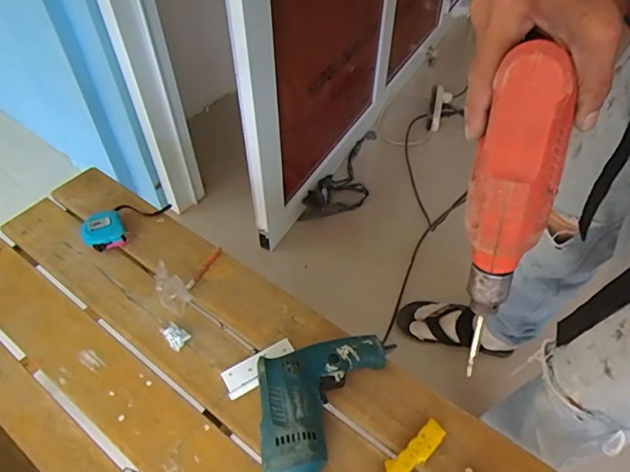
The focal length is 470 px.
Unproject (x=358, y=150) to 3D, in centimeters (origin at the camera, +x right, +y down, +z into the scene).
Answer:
(14.8, -28.9, 158.4)

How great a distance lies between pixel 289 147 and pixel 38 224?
2.079 feet

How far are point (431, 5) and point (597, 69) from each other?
1.83 m

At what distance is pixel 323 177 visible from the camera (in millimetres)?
1420

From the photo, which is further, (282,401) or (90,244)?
(90,244)

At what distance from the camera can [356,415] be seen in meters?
0.59

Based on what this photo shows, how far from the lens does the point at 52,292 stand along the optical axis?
2.364ft

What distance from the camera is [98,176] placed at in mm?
910

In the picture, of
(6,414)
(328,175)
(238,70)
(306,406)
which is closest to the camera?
(306,406)

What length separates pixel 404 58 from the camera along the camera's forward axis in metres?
1.83

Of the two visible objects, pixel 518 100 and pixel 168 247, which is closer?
pixel 518 100

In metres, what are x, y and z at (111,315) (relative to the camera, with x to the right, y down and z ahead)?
(-0.303, 0.119, 0.696)

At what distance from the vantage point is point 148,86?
113.8cm

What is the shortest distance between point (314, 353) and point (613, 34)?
1.524 feet

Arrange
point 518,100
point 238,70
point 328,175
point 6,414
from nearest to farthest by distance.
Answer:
point 518,100
point 6,414
point 238,70
point 328,175

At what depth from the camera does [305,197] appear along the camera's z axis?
4.424 ft

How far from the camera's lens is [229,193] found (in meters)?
1.50

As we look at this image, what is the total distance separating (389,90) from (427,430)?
1399mm

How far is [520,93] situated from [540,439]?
53.7 cm

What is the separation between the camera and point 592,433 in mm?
581

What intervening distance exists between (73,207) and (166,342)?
36.2cm

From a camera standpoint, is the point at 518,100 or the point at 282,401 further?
the point at 282,401

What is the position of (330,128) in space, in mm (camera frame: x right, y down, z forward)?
(49, -332, 1442)
